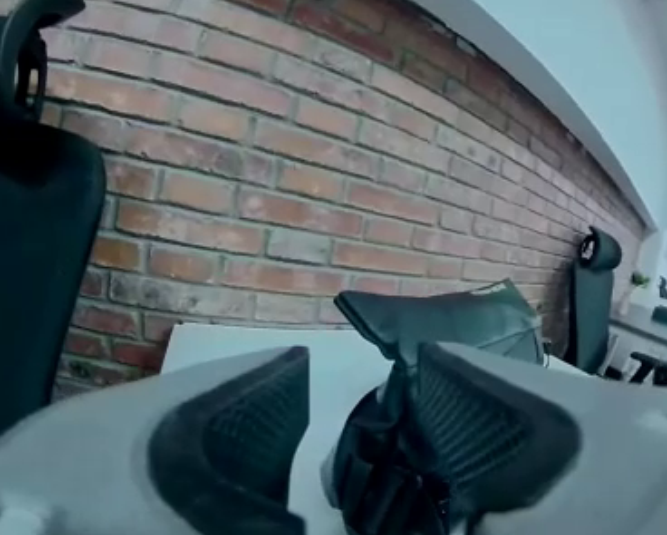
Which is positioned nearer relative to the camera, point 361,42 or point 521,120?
point 361,42

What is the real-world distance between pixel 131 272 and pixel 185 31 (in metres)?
0.39

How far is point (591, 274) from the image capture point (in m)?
0.81

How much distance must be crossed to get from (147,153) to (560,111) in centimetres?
99.0

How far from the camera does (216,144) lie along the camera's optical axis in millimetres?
384

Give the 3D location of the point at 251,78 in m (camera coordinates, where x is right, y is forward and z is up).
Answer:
(-0.140, 0.367, 0.292)

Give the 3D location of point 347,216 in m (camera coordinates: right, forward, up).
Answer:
(0.024, 0.496, 0.093)

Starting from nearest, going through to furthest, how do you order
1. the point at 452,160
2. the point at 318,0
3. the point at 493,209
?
the point at 318,0
the point at 452,160
the point at 493,209

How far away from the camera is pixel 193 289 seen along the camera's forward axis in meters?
0.44

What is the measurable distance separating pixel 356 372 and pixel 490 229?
503mm

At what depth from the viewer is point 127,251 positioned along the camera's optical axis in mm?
387

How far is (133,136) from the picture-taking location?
33.9 centimetres

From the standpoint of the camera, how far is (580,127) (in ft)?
1.89

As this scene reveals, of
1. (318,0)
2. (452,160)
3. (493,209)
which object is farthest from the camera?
(493,209)

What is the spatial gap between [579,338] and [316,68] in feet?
3.85

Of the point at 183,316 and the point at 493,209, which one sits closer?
the point at 183,316

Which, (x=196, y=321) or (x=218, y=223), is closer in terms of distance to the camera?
(x=218, y=223)

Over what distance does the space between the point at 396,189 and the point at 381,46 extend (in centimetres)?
28.7

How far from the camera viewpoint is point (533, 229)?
73.1cm

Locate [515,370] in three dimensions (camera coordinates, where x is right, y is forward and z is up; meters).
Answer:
(0.059, 0.079, -0.037)

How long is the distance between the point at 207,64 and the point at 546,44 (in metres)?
0.71

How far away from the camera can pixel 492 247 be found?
2.200 ft

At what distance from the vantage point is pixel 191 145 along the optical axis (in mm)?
373
